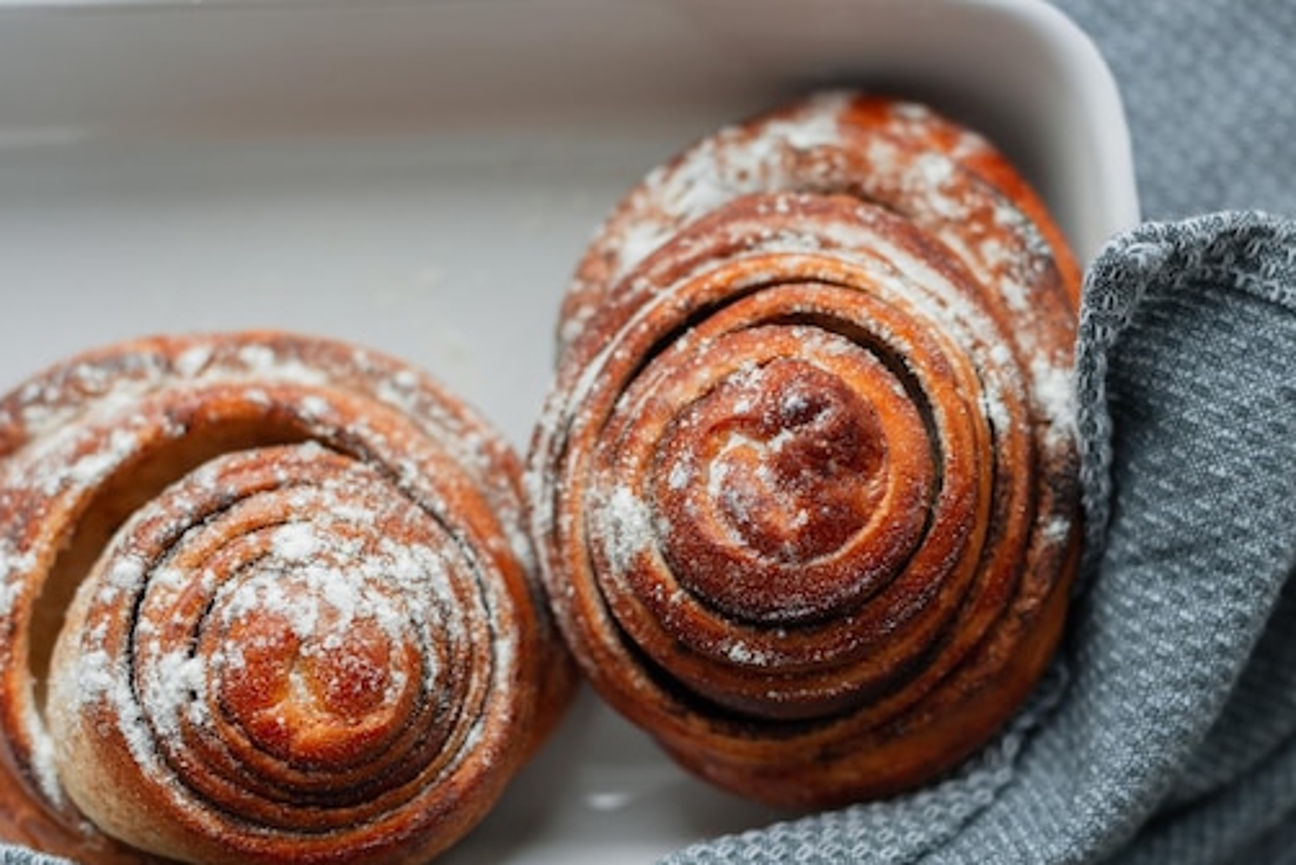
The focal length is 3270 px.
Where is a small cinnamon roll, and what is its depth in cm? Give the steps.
Pixel: (817, 450)
Edge pixels: (780, 801), (848, 94)
Apparent span = sqrt((848 - 780)^2 + (801 - 94)^2) = 710 px
True span ≈ 10.8 cm
Distance from the camera = focal length * true span / apparent span = 3270 * 10.8 / 710 = 49.7 cm
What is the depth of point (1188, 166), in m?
0.557
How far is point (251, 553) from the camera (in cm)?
48.9
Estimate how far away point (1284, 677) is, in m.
0.540
